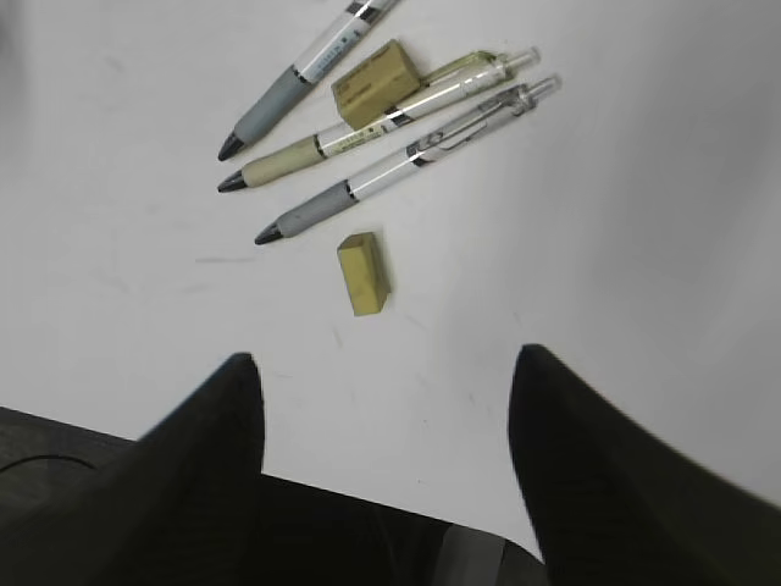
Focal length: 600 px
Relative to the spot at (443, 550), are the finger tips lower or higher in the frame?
higher

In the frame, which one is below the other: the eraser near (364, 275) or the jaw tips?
the jaw tips

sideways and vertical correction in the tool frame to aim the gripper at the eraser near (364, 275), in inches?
left 0.3 inches; down 1.4 inches

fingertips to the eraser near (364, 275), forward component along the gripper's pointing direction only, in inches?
5.2 inches

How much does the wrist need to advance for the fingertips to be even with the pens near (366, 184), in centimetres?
15.2 centimetres

